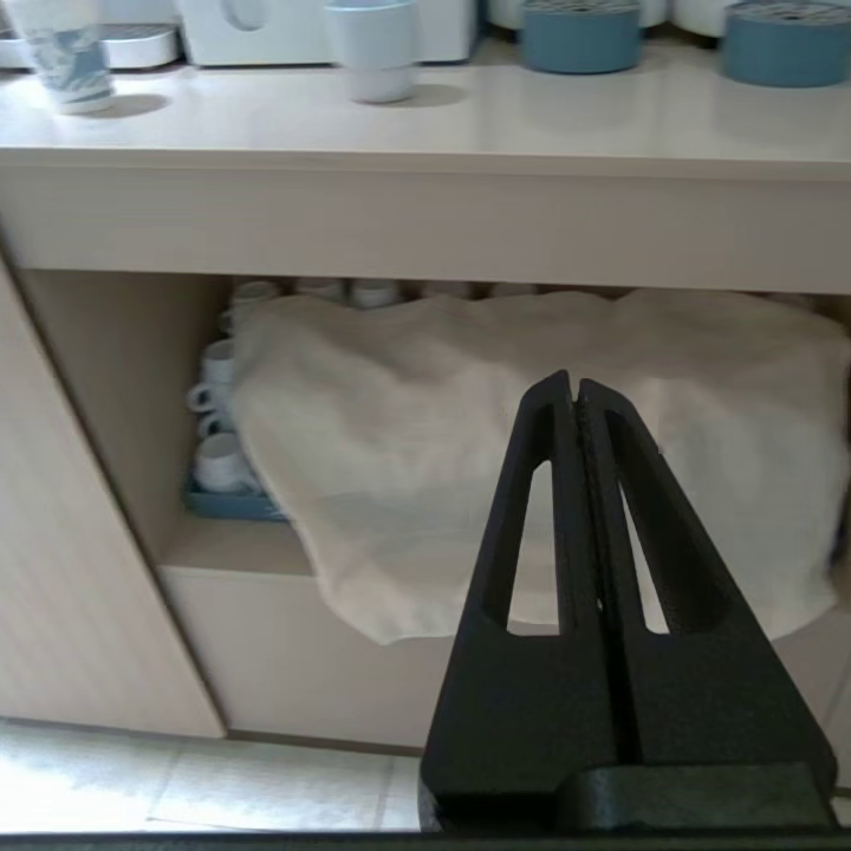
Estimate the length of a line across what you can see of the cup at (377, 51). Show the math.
Actual span ≈ 7.2 cm
Opposite edges: (331, 51), (418, 51)
Span in pixels = 418 - 331 = 87 px
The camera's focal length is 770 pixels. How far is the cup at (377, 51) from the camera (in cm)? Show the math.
Distance = focal length · actual span / span in pixels = 770 · 7.2 / 87 = 63.7 cm
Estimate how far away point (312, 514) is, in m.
0.890
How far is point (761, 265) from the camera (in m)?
0.594
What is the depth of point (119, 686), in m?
1.069
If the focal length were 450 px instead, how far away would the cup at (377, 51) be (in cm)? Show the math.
Distance = focal length · actual span / span in pixels = 450 · 7.2 / 87 = 37.2 cm
